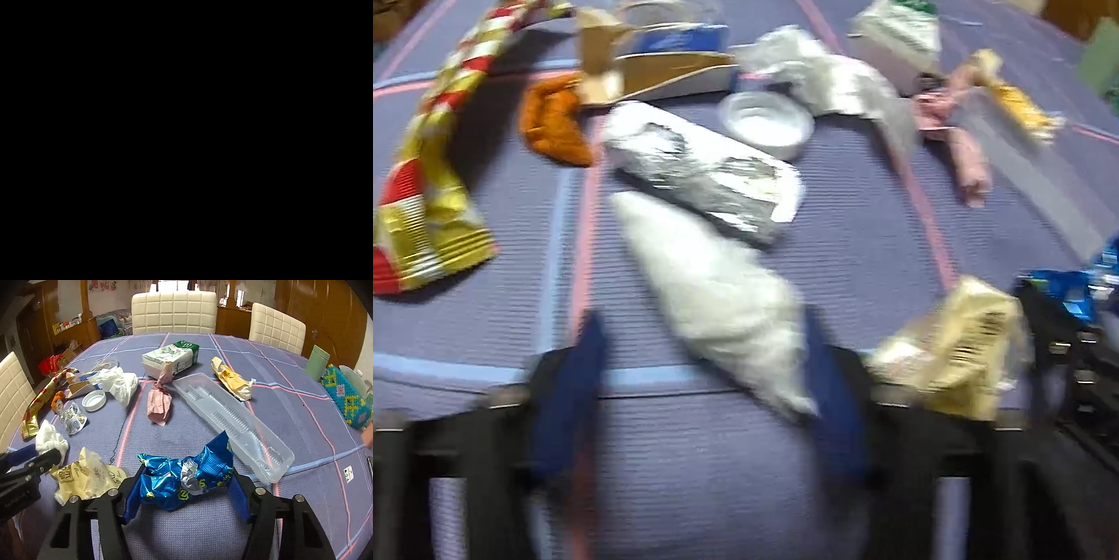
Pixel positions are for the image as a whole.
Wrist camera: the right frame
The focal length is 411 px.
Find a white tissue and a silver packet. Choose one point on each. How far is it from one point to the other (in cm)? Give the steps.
White tissue: at (721, 299), depth ≈ 11.2 cm
Silver packet: at (707, 173), depth ≈ 14.4 cm
Offset in the image plane ≈ 3.9 cm
Depth offset = 14.4 - 11.2 = 3.2 cm
Straight-line distance = √(offset in the image plane² + depth offset²) = √(3.9² + 3.2²) = 5.0 cm
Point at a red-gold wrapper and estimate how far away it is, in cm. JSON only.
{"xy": [436, 166], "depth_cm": 12.6}
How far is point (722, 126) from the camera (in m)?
0.19
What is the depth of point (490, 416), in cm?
6.8
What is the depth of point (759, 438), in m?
0.11
